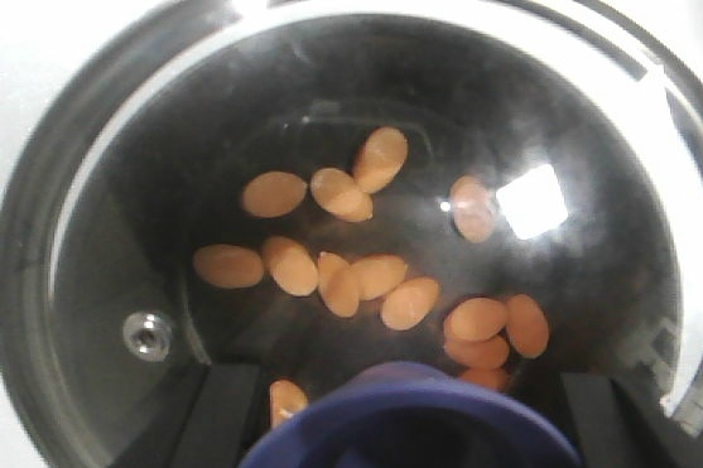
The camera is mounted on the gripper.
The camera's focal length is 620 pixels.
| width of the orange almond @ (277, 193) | 0.9in. |
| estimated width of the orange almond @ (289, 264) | 0.7in. |
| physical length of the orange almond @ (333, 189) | 0.9in. |
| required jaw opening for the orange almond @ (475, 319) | 0.7in. |
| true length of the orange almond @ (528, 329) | 1.0in. |
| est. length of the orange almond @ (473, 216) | 1.1in. |
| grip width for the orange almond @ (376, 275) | 0.8in. |
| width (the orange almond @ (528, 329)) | 0.7in. |
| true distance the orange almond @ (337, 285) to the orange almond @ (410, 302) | 1.2in. |
